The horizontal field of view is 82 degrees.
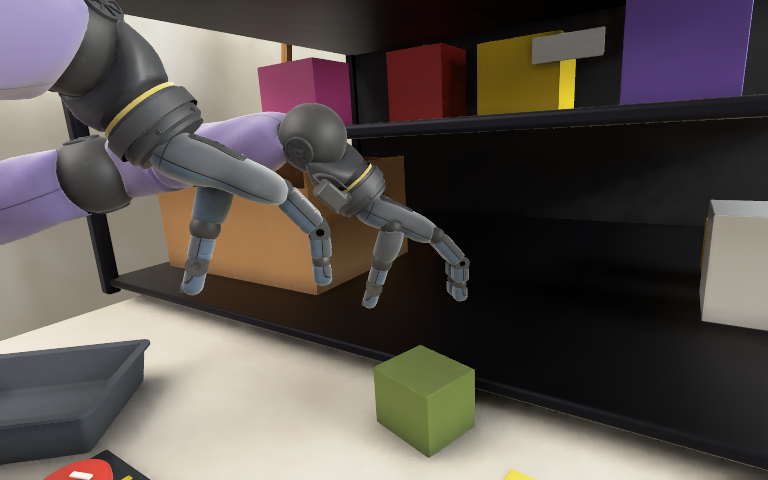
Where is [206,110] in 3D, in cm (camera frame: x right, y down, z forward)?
(-78.3, -57.1, 195.2)

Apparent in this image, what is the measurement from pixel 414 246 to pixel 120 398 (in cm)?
79.5

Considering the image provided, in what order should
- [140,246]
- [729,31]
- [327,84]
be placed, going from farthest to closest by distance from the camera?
1. [140,246]
2. [327,84]
3. [729,31]

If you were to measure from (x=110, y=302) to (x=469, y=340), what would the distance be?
61.21 inches

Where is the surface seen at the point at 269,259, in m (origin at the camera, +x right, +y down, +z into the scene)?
(-0.244, 0.042, 0.943)

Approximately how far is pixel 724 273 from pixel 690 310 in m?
0.119

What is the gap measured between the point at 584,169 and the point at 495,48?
51.9 centimetres

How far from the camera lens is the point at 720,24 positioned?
2.379 ft

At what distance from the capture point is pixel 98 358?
25.88 inches

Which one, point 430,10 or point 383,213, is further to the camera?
point 430,10

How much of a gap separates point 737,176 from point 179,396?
1.427 metres

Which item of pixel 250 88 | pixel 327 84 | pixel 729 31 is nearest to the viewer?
pixel 729 31

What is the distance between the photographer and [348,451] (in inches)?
19.55

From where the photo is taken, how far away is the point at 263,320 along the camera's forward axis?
77.9 cm

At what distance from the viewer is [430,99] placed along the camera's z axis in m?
1.265

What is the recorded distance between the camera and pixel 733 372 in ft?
1.770

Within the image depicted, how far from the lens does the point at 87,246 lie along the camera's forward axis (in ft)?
5.253

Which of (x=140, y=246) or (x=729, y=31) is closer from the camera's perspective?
(x=729, y=31)

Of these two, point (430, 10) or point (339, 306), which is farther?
point (430, 10)

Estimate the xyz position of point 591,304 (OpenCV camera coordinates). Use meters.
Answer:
(0.359, 0.112, 0.766)

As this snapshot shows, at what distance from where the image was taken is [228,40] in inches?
79.34

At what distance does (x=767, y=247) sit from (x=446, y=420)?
1.617ft

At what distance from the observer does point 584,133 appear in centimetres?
138.2
